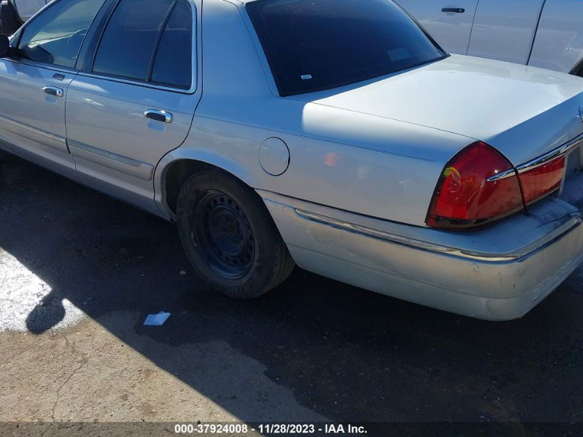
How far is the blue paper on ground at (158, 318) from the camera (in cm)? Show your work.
Endpoints: (144, 322), (169, 316)
True span ≈ 13.9 cm
Apparent span = sqrt((169 - 144)^2 + (322 - 316)^2) = 26 px
Focal length ≈ 610 px
Distance from the camera = focal length * true span / apparent span = 610 * 13.9 / 26 = 326.1 cm
